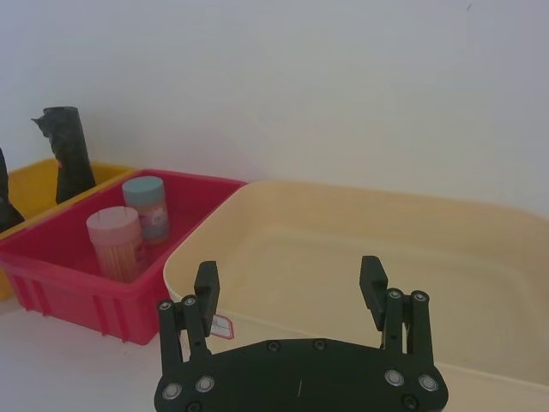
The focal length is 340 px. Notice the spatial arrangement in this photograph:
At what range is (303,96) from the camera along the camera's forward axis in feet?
1.314

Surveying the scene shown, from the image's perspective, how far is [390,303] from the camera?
145 mm

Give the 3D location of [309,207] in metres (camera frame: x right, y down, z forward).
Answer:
(0.043, 0.002, 0.442)

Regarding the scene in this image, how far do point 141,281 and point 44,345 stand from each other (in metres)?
0.124

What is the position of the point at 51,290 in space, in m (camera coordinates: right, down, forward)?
(-0.202, 0.077, 0.301)

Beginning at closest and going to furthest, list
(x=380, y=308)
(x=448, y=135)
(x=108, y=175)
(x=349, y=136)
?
1. (x=380, y=308)
2. (x=448, y=135)
3. (x=349, y=136)
4. (x=108, y=175)

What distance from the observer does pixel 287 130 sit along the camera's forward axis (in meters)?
0.426

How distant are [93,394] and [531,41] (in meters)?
0.487

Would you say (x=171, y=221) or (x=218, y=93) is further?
(x=171, y=221)

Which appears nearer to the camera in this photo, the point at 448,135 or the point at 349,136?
the point at 448,135

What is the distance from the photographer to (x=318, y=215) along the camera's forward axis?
44.3 centimetres

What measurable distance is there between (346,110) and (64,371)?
378 millimetres

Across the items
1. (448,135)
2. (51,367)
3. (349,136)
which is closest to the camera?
(51,367)

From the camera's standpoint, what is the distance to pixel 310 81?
39.0 centimetres

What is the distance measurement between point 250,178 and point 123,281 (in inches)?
8.16

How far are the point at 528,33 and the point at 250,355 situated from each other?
369 millimetres

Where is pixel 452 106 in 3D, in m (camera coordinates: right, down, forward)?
(0.187, -0.105, 0.355)

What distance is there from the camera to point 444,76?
343 millimetres

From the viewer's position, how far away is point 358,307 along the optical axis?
1.141ft

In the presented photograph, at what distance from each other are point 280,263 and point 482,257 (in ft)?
0.797

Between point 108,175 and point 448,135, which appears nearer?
point 448,135

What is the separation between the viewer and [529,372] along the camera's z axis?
0.286 m

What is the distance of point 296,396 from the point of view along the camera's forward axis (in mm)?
100
